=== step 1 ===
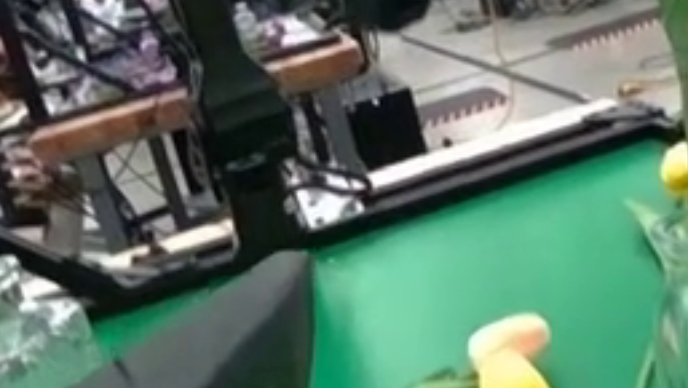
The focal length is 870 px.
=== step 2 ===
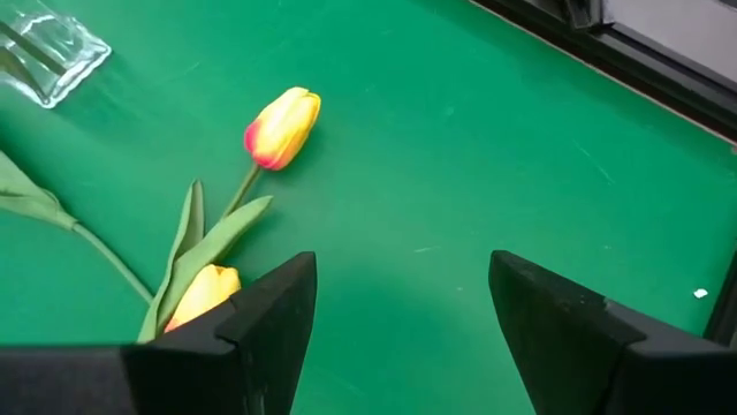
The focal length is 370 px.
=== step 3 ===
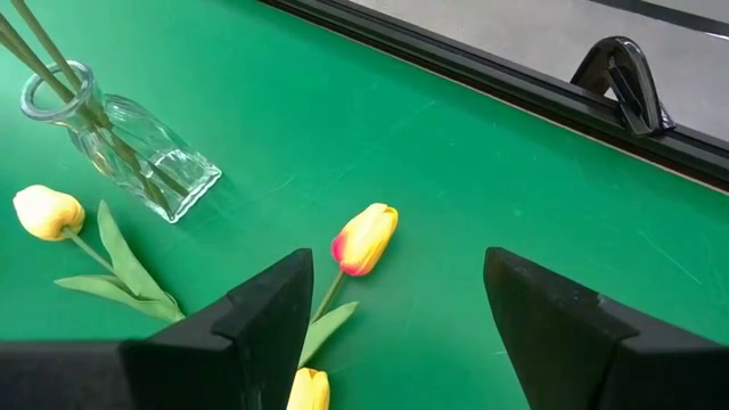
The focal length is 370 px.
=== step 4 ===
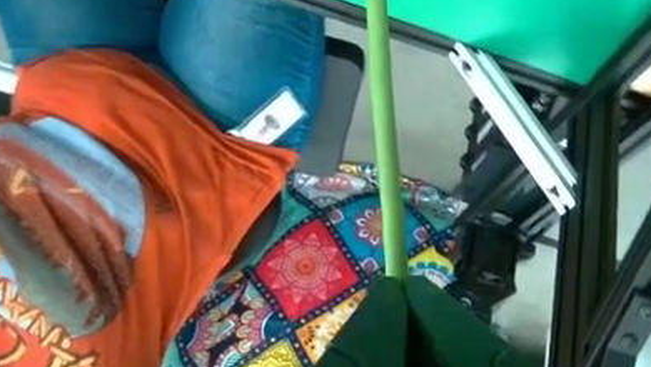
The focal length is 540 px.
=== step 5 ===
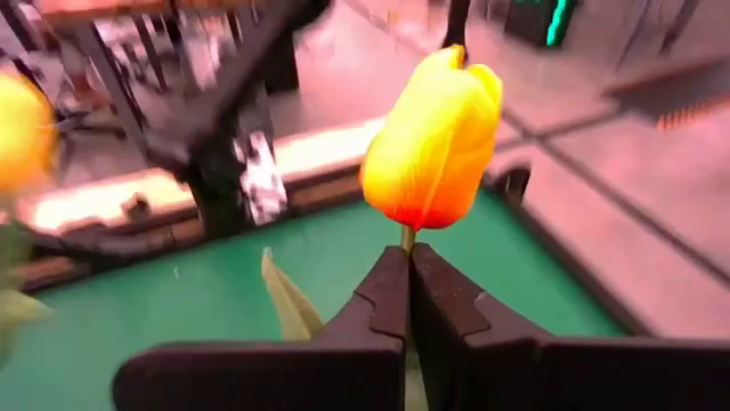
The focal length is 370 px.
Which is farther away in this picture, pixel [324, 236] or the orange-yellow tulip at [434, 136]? Pixel [324, 236]
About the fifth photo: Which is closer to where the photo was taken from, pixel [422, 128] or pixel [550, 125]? Pixel [422, 128]
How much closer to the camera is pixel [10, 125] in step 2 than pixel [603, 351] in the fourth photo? 2.8 inches
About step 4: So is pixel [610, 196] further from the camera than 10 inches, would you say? Yes
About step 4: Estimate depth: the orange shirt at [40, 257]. 29.8 inches
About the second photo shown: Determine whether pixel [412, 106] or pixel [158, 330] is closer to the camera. Pixel [158, 330]
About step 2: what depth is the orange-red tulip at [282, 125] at 8.0 inches
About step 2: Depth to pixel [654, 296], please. 8.5 inches
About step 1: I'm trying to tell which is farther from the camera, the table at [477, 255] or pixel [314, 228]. Pixel [314, 228]
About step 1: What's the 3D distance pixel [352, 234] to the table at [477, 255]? 6.0 inches
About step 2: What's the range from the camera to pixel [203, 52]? 9.7 inches
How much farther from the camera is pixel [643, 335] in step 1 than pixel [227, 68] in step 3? 5.6 inches
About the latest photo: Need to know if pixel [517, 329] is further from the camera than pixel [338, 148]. No
